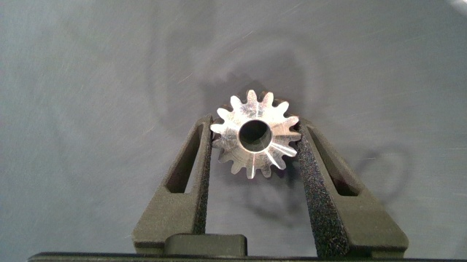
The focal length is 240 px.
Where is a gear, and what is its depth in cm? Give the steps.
Location: (265, 145)
Opposite edges: (251, 90), (258, 168)
Apparent span = sqrt((258 - 251)^2 + (168 - 90)^2) = 78 px
Physical span ≈ 3.8 cm
Depth = focal length * physical span / apparent span = 240 * 3.8 / 78 = 11.7 cm
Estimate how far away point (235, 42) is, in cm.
13.3
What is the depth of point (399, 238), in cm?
6.4
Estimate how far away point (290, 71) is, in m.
0.135
